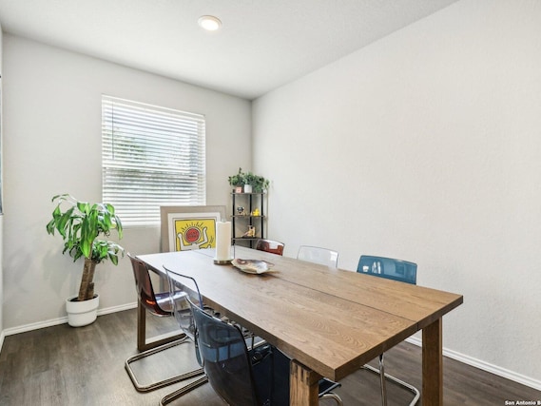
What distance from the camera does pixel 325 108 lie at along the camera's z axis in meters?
3.33

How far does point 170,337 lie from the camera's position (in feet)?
8.74

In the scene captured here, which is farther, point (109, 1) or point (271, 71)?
point (271, 71)

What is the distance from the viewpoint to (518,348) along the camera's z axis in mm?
1933

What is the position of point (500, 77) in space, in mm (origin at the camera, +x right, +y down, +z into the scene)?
(1604, -874, 2018)

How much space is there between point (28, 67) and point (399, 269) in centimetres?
371

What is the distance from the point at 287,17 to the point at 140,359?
2956 millimetres

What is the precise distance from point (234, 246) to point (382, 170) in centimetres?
157

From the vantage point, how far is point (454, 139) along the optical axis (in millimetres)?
2248

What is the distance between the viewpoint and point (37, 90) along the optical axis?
297 cm

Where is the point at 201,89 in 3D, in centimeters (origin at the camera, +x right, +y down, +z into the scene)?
(-92, -150, 401)

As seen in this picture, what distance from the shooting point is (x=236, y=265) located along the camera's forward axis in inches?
79.0

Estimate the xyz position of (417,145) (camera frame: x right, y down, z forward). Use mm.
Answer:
(1250, -482, 2480)

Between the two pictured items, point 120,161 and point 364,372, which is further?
point 120,161

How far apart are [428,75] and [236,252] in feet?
7.21

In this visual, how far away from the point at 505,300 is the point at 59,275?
3864mm

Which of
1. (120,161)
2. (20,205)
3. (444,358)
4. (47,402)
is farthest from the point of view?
(120,161)

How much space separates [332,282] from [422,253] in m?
1.19

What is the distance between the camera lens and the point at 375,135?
2.81 meters

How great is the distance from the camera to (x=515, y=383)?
1912 mm

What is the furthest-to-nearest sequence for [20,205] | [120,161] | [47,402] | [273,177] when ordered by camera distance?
[273,177] → [120,161] → [20,205] → [47,402]

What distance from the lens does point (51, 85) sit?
3.04 m

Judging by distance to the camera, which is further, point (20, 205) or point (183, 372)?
point (20, 205)
